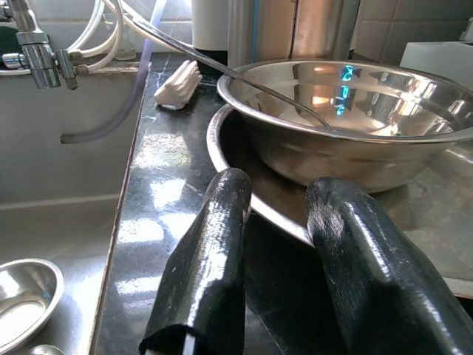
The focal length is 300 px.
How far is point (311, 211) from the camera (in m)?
0.095
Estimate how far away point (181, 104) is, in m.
0.273
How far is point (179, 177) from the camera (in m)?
0.181
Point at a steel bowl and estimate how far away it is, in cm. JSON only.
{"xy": [32, 282], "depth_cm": 36.4}
